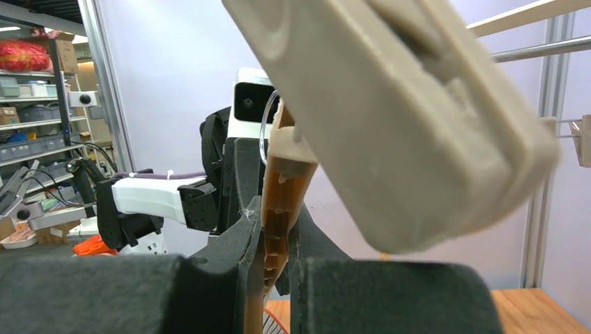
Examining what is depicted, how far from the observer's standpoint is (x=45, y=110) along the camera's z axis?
358.2 cm

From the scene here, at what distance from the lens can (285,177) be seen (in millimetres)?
90

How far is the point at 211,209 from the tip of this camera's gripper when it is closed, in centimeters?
22.3

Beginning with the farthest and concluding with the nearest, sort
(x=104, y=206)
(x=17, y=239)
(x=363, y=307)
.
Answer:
(x=17, y=239)
(x=104, y=206)
(x=363, y=307)

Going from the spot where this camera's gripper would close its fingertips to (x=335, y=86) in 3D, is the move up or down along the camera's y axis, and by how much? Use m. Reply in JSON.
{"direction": "up", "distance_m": 0.034}

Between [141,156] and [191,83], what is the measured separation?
0.232 meters

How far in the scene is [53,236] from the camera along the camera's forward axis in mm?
2799

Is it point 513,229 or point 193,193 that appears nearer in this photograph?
point 193,193

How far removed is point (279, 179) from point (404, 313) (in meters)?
0.064

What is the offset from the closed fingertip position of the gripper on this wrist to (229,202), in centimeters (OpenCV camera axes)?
(-4.4, 1.0, 8.8)

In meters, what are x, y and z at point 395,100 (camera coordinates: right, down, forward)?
(0.017, -0.010, 0.048)

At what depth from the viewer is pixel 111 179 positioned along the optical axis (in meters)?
0.491

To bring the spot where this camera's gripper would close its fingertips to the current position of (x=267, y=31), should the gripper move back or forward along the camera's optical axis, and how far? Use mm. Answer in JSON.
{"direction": "back", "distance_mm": 84}

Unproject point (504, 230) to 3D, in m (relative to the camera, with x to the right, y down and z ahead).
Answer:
(0.538, 0.167, 0.754)

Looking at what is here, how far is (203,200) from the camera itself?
1.168 feet

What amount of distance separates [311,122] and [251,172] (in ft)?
0.567

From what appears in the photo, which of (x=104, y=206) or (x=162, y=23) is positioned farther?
(x=162, y=23)

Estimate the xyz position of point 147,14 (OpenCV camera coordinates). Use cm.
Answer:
(-33.6, -34.8, 68.7)

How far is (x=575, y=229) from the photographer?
25.19 inches

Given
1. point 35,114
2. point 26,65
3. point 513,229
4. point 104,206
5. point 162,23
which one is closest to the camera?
point 104,206

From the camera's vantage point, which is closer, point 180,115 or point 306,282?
point 306,282

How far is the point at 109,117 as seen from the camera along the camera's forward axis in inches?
29.01

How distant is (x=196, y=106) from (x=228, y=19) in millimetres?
212

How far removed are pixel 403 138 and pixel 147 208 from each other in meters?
0.481

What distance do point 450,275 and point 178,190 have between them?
0.394m

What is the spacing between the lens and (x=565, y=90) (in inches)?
25.24

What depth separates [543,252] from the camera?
28.82 inches
